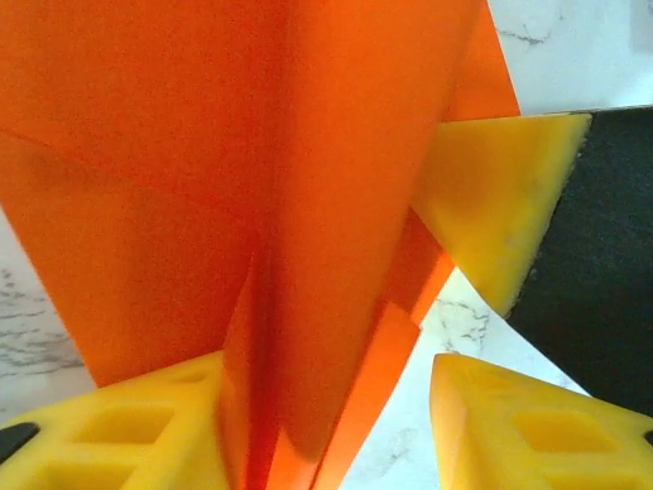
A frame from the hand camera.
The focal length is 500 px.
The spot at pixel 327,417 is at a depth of 10 cm.
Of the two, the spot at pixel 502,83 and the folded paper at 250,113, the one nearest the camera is the folded paper at 250,113.
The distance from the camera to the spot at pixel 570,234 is 8 cm.
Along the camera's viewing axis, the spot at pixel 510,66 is 13 cm out.
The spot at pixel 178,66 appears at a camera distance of 8 cm.
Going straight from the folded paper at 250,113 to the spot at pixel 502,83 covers 6 cm.
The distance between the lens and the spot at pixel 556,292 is 8 cm.
